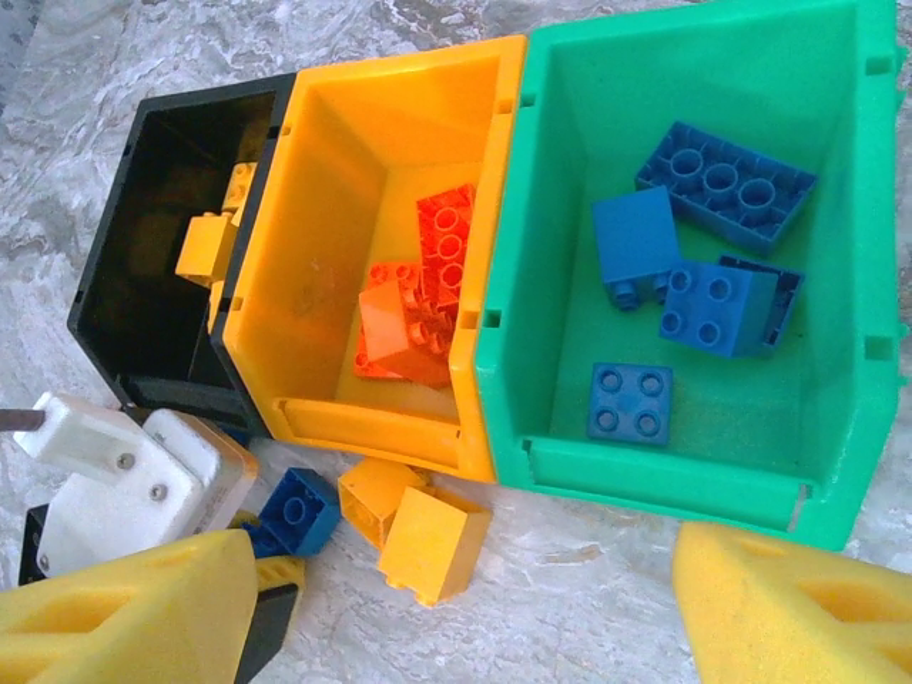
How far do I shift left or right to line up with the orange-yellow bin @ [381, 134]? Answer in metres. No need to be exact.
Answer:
The left/right gap between the gripper fingers and the orange-yellow bin @ [381, 134] measures 0.04 m left.
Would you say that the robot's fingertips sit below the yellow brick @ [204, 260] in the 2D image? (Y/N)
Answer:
Y.
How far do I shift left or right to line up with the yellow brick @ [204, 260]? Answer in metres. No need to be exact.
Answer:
The left/right gap between the gripper fingers and the yellow brick @ [204, 260] measures 0.15 m left.
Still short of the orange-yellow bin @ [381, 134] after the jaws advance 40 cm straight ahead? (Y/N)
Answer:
N
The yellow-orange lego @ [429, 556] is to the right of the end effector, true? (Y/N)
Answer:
N
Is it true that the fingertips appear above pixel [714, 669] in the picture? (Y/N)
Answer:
Y.
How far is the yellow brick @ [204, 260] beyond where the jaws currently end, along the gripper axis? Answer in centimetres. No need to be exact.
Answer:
Measured along the approach axis, the fingertips are short of the yellow brick @ [204, 260] by 25 cm.
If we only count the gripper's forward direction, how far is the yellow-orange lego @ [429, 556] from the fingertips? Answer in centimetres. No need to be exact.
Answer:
The along-axis distance from the fingertips to the yellow-orange lego @ [429, 556] works out to 10 cm.
